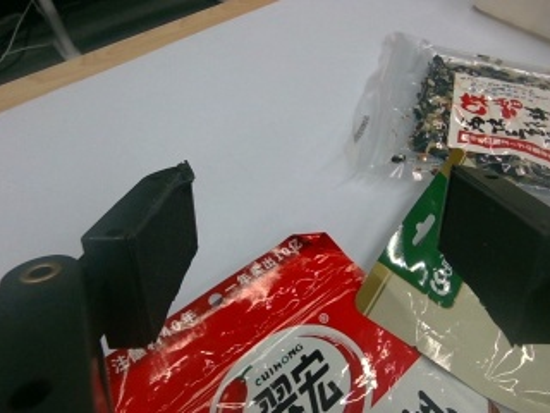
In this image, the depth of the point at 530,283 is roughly 3 inches.
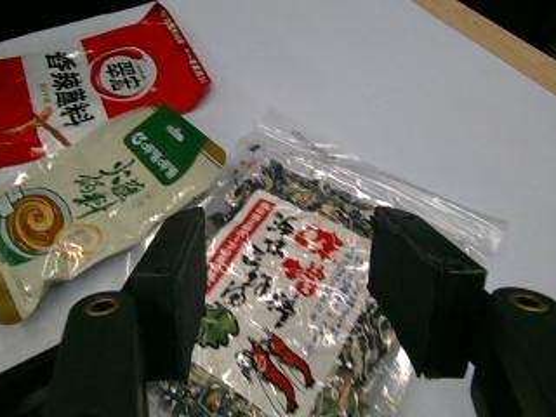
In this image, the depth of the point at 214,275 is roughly 9 inches.
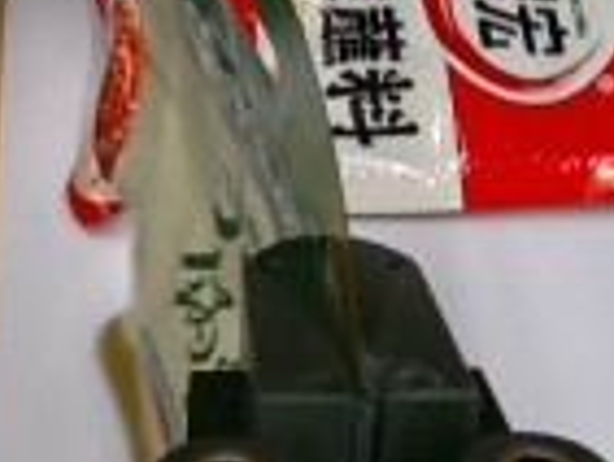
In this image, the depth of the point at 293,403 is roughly 3 inches.
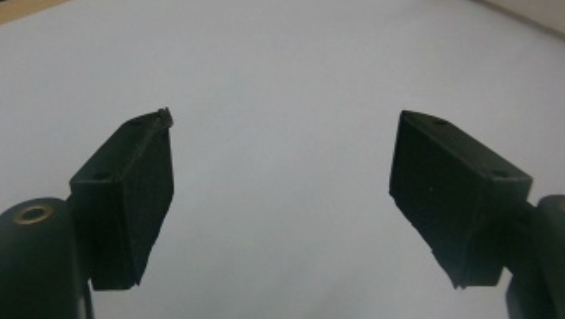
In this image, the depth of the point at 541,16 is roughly 13 inches.
